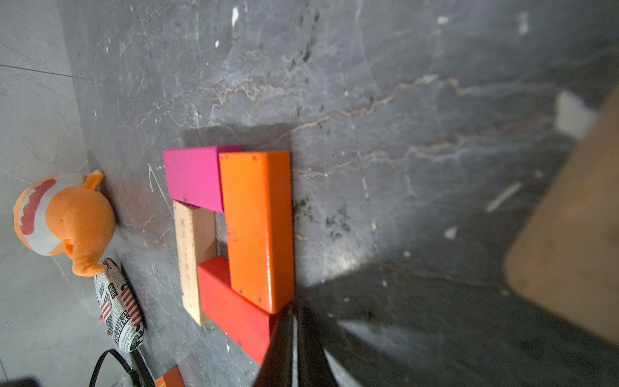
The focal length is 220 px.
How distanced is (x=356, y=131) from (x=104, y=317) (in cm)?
47.0

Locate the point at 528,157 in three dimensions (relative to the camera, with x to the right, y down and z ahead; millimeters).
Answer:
(49, -7, 46)

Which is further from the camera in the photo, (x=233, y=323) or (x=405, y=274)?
(x=233, y=323)

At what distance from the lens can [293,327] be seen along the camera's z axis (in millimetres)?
87

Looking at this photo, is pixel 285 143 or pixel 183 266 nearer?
pixel 285 143

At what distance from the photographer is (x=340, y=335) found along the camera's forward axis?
87 mm

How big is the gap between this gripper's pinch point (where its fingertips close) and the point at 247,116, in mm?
88

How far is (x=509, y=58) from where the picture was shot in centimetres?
4.6

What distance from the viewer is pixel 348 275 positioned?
8.0 centimetres

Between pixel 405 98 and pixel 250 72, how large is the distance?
66 millimetres

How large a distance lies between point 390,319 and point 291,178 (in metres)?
0.059

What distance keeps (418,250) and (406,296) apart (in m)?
0.015

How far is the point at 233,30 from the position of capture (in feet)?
0.318

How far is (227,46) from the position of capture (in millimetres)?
101

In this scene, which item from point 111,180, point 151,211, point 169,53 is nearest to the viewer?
point 169,53

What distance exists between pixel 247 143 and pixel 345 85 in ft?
0.175

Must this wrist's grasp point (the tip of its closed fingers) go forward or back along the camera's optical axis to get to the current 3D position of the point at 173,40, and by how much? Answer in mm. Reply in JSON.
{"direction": "forward", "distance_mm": 37}

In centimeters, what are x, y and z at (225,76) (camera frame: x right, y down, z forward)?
(-3.5, -5.3, 10.6)

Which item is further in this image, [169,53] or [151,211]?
[151,211]

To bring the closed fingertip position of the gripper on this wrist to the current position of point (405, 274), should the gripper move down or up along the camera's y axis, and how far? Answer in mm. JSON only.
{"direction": "up", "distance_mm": 27}

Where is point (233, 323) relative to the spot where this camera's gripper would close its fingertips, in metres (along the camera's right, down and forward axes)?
(-0.033, 0.010, 0.014)

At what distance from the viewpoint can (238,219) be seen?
93 millimetres

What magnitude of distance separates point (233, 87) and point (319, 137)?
0.054 m

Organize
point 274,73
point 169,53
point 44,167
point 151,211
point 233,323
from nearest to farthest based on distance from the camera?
point 274,73 → point 233,323 → point 169,53 → point 151,211 → point 44,167

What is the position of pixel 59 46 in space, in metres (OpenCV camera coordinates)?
(-0.426, -0.245, 0.385)

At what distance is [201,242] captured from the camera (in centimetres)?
13.0

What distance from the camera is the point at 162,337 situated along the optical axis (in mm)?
270
